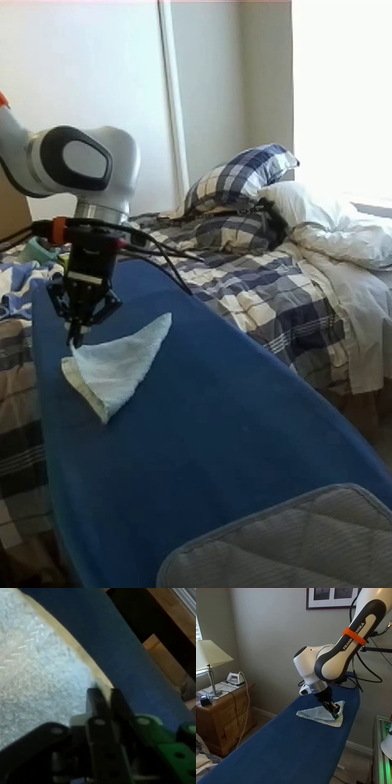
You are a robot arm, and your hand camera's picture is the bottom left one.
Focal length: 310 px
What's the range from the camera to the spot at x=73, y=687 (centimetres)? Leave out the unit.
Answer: 19.2
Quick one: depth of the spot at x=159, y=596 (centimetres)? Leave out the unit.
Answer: 38.2
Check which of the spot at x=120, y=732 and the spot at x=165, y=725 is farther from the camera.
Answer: spot at x=165, y=725
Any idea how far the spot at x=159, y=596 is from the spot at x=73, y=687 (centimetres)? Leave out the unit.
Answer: 23.7
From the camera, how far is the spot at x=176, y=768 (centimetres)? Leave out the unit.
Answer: 9.8
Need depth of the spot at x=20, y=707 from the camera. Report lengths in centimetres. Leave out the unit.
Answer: 18.6
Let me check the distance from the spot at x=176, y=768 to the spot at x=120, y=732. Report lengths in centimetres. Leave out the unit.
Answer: 5.3
